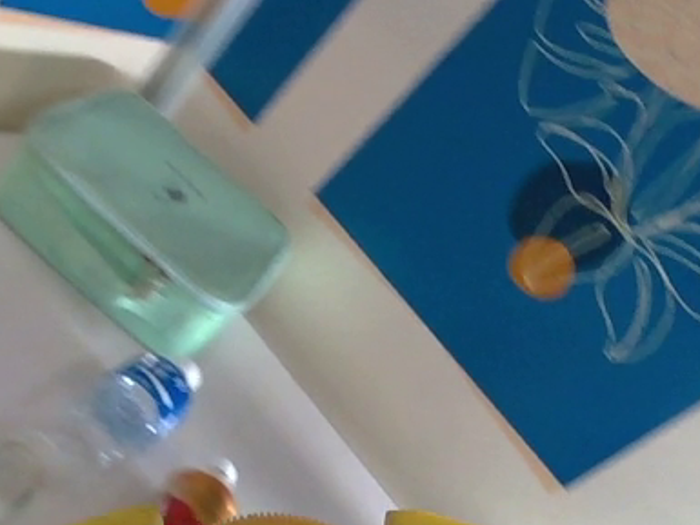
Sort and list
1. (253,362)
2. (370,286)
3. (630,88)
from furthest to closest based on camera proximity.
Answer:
(370,286) > (253,362) > (630,88)

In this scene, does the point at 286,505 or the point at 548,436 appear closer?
the point at 286,505

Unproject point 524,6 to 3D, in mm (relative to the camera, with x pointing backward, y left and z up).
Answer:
(-714, -165, 245)

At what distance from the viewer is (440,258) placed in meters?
0.778

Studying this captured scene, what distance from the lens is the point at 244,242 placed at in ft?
2.344

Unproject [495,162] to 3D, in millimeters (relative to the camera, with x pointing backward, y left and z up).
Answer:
(-744, -144, 100)

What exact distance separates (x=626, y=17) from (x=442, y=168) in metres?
0.213

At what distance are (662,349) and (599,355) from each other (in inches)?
2.19

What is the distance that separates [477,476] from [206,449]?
326mm

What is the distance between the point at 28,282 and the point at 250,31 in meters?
0.410

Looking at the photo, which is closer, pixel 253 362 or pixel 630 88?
pixel 630 88

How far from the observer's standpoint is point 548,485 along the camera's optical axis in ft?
2.501

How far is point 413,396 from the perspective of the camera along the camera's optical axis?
810 millimetres

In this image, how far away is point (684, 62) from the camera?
66.7cm

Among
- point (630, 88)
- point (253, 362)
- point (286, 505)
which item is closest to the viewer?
point (286, 505)

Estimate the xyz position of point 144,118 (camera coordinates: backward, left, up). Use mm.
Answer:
(-741, 218, 152)

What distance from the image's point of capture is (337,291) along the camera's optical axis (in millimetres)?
831

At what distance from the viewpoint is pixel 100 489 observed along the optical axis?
50.4 centimetres

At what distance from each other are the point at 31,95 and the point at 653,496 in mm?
755

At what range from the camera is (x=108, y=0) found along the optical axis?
2.345 feet

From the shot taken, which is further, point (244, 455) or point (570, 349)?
point (570, 349)

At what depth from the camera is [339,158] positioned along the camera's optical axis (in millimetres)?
811

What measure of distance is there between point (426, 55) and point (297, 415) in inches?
15.57
